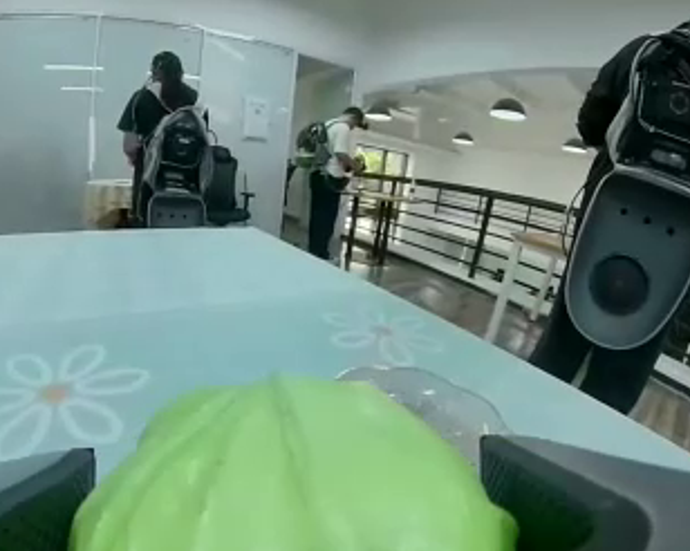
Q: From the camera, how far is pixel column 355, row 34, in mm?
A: ~3875 mm.
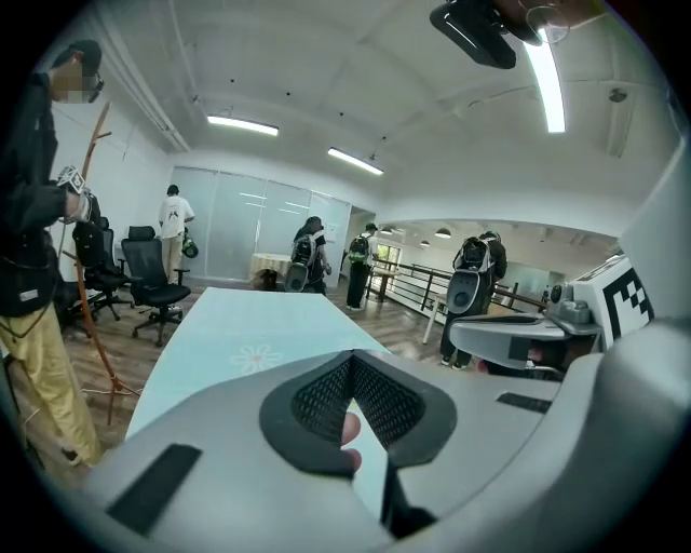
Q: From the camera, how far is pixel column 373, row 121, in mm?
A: ~2413 mm.
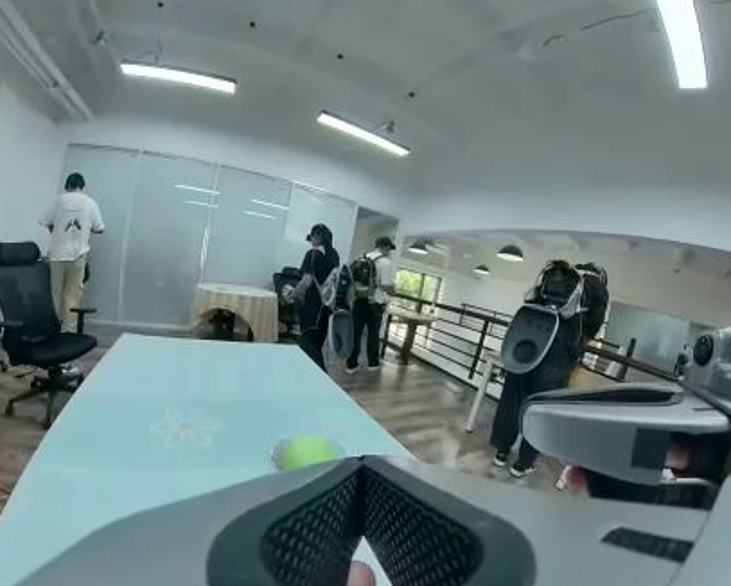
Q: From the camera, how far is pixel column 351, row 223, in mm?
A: ~4429 mm.
